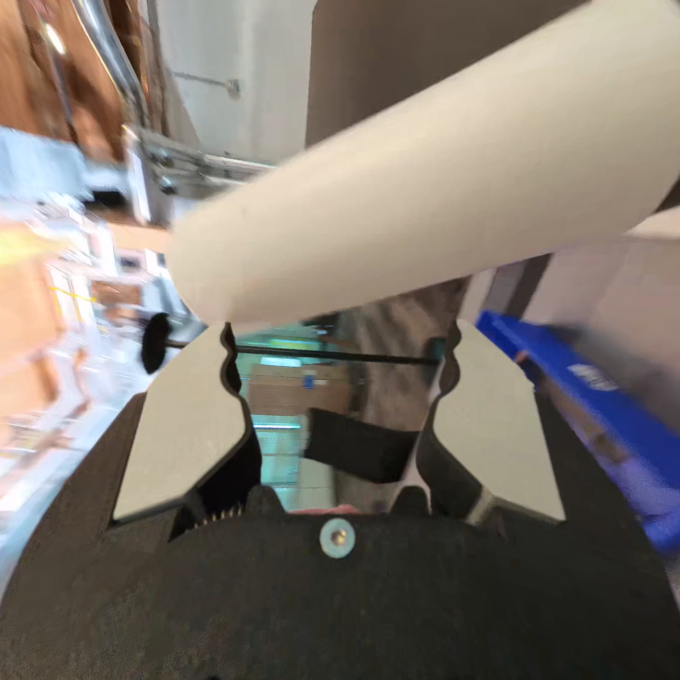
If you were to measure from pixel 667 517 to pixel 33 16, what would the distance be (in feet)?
13.845

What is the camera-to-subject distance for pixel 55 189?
1.774 m

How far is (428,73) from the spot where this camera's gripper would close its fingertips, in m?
0.336

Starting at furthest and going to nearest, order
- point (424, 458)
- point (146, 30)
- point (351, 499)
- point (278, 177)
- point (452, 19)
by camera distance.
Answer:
point (351, 499), point (146, 30), point (452, 19), point (278, 177), point (424, 458)

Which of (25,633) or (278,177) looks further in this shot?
(278,177)

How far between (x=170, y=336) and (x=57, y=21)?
3.411 metres

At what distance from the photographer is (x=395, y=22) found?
1.049 ft

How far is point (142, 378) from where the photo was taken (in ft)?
9.692

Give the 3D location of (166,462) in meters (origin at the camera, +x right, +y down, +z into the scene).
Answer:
(-0.040, 0.028, 0.065)

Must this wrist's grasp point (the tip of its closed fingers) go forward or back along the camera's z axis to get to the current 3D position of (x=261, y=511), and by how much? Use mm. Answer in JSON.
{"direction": "back", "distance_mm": 88}

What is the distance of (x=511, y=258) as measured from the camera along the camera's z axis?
4.24 inches

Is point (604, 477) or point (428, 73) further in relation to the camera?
point (428, 73)

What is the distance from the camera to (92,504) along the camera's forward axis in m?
0.057

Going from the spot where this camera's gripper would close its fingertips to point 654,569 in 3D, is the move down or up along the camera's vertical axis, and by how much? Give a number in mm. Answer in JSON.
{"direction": "down", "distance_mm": 49}

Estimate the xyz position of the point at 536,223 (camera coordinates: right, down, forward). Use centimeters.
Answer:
(6.4, -3.8, 9.3)

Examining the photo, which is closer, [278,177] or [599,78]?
[599,78]

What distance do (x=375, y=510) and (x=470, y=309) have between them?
1124mm

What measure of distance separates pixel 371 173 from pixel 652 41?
73 millimetres

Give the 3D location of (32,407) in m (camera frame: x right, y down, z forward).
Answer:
(-2.936, 0.640, 2.720)

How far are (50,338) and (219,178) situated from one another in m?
2.652

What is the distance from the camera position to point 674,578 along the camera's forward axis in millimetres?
280

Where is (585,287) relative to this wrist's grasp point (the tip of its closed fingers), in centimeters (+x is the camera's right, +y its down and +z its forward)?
(33.6, -6.1, 24.7)

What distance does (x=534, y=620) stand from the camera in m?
0.040

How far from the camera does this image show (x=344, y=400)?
4.097 meters

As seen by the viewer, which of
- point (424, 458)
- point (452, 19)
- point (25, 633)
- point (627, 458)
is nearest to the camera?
point (25, 633)

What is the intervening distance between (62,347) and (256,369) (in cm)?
198.9

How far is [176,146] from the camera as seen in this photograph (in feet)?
9.878
